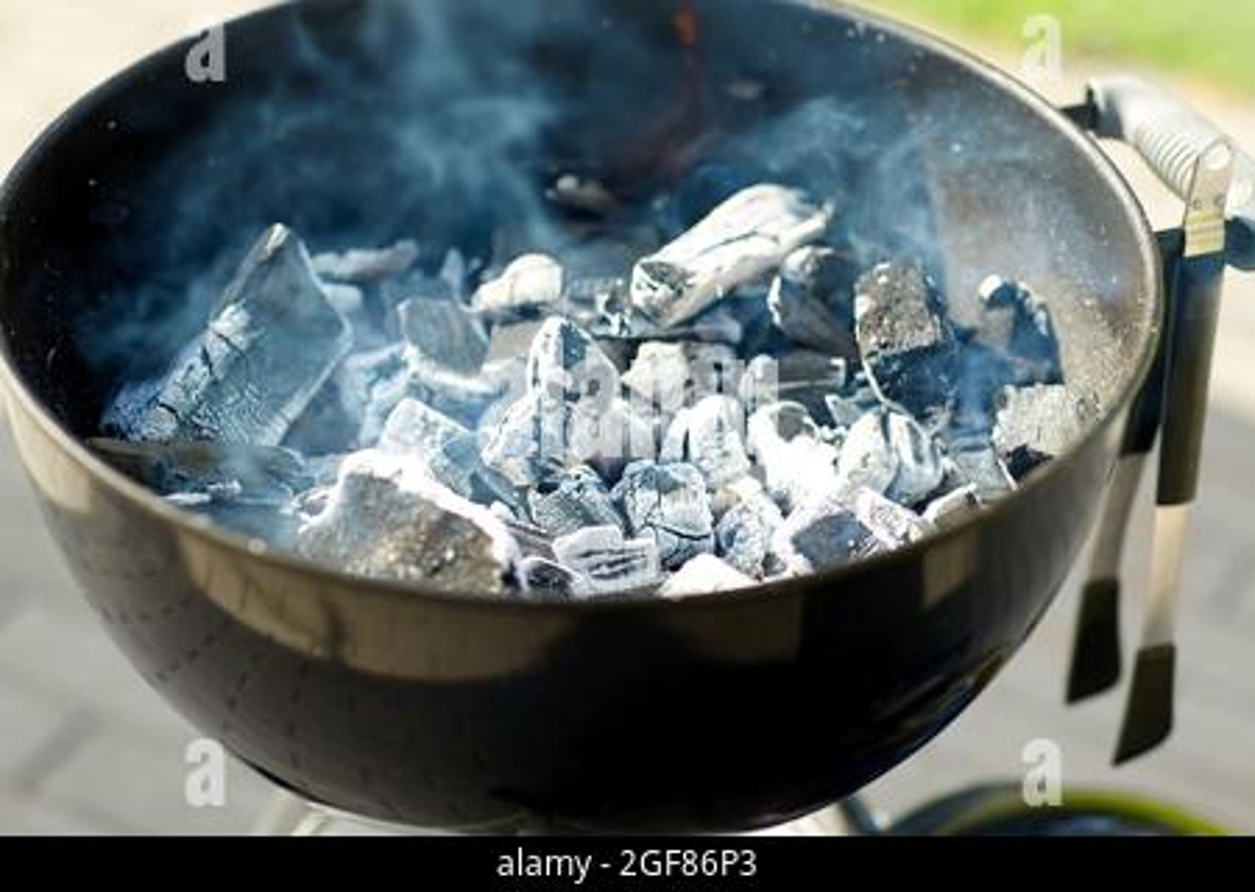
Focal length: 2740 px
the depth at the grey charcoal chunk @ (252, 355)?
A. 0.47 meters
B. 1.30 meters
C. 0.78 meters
B. 1.30 meters
